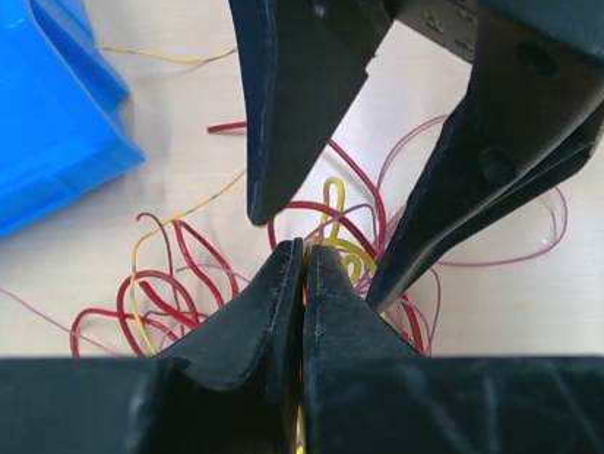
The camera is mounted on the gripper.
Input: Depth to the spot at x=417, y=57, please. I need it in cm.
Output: 32.5 centimetres
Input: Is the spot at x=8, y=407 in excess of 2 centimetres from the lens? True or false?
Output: true
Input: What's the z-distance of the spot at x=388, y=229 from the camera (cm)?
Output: 30.2 centimetres
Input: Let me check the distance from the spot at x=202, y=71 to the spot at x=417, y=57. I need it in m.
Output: 0.130 metres
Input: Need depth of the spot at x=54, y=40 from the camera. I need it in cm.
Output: 28.2 centimetres
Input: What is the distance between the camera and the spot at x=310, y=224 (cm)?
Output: 31.1 centimetres
